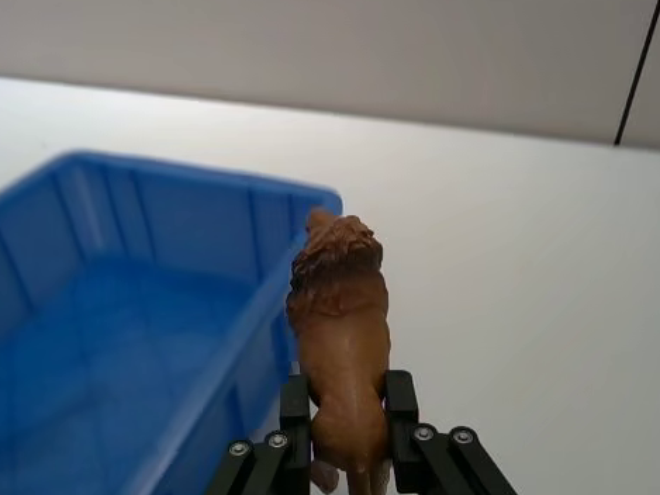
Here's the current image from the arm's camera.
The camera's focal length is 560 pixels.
Q1. Does the camera see the reddish-brown doll @ 339,314 at a greater distance than the spot at pixel 584,443?
A1. no

Q2. From this vantage point, how far off is the spot at pixel 169,31?
A2. ~550 mm

Q3. please estimate depth for the spot at pixel 11,7
A3. ~581 mm

Q4. How far from the camera would you say the spot at pixel 362,391 is?
A4. ~161 mm

Q5. Is the spot at pixel 576,336 less than 150 mm away from where the picture was taken?
A5. no

Q6. Next: the spot at pixel 217,342 or the spot at pixel 24,414, which is closer to the camera?
A6. the spot at pixel 24,414

